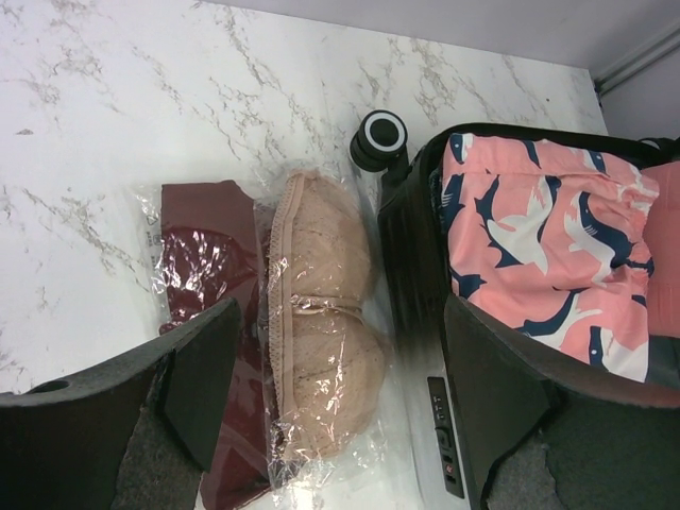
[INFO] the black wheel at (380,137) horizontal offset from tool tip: right by 40 mm
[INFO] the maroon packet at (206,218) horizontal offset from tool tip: left by 121 mm
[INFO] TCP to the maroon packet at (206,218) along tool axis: 181 mm
